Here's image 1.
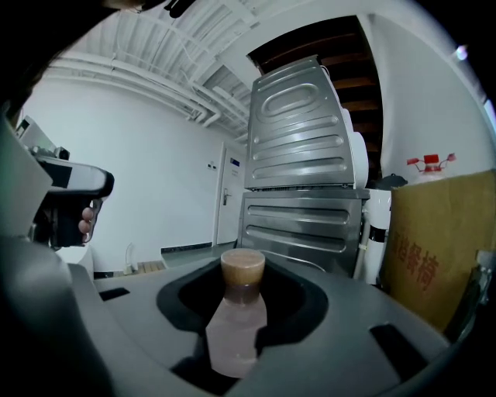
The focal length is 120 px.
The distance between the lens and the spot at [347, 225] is 29.4 centimetres.
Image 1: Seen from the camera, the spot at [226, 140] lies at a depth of 226.5 centimetres.
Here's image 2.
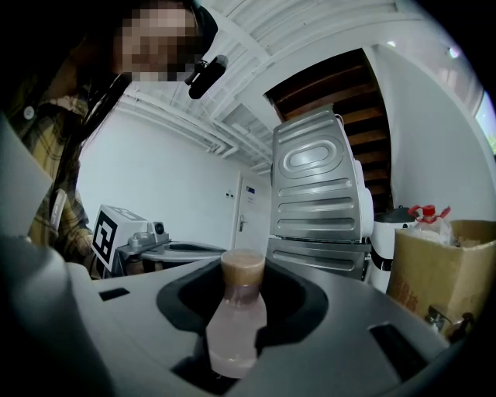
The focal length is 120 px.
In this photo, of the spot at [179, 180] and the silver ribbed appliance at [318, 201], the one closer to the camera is the silver ribbed appliance at [318, 201].
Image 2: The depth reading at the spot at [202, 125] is 151.7 centimetres.
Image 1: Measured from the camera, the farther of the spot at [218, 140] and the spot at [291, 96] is the spot at [218, 140].
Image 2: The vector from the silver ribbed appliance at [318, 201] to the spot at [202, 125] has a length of 181.0 centimetres.
